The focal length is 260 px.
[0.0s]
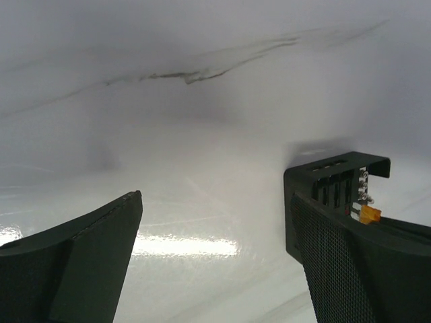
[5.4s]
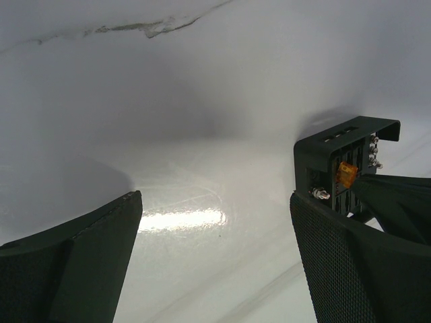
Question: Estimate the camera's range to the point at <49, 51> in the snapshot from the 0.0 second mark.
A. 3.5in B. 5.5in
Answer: B.

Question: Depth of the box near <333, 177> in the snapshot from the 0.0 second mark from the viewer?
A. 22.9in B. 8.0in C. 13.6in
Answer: B.

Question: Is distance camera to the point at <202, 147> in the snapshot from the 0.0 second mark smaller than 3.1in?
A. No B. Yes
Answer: A.

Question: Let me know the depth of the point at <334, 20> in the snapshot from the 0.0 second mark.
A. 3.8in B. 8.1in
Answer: B.

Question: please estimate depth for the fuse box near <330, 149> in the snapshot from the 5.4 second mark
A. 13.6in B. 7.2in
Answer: B.

